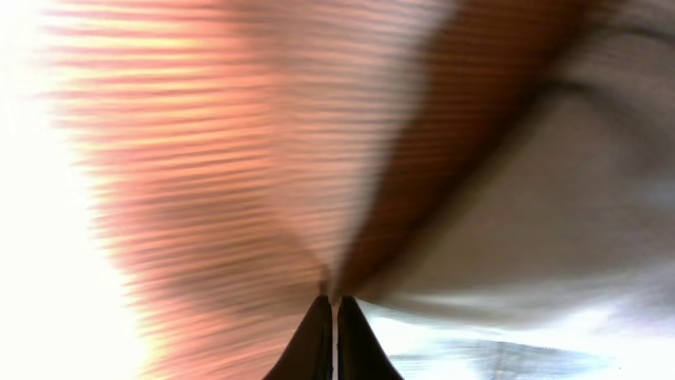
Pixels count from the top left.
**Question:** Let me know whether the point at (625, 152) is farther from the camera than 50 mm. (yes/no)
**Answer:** Yes

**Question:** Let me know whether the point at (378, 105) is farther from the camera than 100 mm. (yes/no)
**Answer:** No

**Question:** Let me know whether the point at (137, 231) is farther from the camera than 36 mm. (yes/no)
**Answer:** Yes

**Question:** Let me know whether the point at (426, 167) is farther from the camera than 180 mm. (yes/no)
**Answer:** No

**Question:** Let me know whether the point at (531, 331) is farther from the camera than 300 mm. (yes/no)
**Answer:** No

